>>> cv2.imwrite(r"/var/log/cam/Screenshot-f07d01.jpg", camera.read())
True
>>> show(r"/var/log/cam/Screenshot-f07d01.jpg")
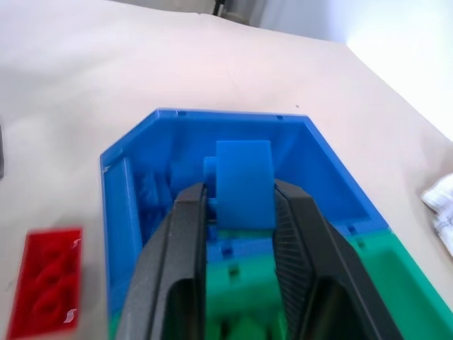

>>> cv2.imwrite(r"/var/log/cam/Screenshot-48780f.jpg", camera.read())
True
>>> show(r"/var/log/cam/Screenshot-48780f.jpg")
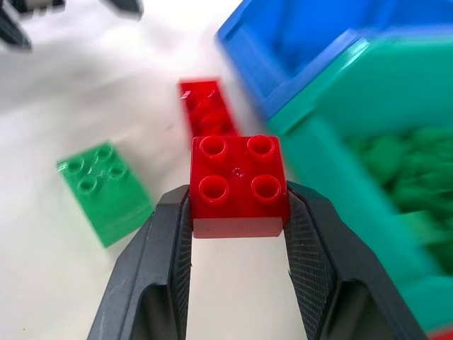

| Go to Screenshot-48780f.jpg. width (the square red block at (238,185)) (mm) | 32 |
